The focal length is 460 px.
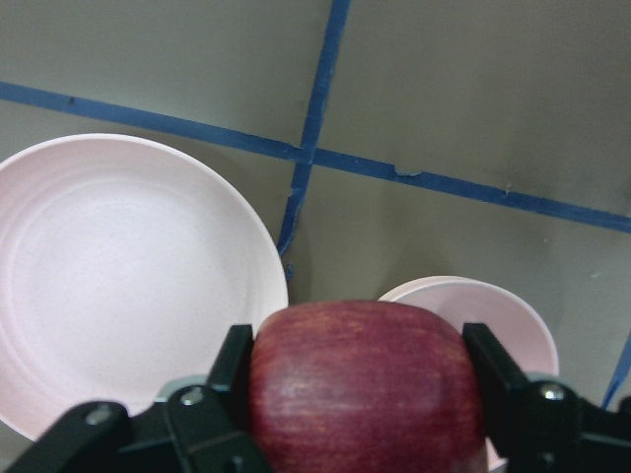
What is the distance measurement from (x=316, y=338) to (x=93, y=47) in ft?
0.736

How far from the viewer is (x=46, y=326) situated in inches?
11.11

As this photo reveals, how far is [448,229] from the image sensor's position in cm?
28.5

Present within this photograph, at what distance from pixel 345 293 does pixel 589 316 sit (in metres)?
0.161

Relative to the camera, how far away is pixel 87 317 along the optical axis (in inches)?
11.14

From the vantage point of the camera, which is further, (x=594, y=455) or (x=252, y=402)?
(x=252, y=402)

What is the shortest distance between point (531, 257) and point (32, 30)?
32.2cm

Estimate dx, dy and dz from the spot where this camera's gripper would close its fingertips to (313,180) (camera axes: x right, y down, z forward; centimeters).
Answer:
(-1.8, -7.1, 11.7)

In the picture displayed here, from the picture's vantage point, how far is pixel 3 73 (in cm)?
25.9

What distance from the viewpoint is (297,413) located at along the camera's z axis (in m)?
0.118

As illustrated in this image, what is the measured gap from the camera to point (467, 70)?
10.47 inches

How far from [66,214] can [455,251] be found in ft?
0.770

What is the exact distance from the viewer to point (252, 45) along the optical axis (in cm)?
26.0

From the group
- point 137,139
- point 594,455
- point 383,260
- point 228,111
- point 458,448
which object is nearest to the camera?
point 594,455

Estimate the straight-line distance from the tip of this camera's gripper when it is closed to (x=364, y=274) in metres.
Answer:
0.132

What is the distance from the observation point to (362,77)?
0.265 meters

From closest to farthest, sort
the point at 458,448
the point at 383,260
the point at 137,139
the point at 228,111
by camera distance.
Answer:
the point at 458,448
the point at 137,139
the point at 228,111
the point at 383,260

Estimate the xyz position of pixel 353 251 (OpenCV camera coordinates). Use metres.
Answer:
(0.018, 0.011, 0.286)

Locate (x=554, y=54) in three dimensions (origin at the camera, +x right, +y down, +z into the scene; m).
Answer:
(0.133, -0.104, 0.266)

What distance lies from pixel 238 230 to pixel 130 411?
13.9 cm

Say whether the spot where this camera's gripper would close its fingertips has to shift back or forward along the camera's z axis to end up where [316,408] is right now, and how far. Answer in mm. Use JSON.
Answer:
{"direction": "back", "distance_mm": 42}

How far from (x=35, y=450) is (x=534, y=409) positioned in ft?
0.339

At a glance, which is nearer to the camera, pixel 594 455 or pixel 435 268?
pixel 594 455

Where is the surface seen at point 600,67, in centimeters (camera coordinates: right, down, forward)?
(16.2, -9.8, 26.8)

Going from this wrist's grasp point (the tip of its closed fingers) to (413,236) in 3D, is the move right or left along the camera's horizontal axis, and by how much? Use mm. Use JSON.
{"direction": "right", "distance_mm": 44}

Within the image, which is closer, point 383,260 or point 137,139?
point 137,139

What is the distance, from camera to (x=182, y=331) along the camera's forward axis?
28.8 cm
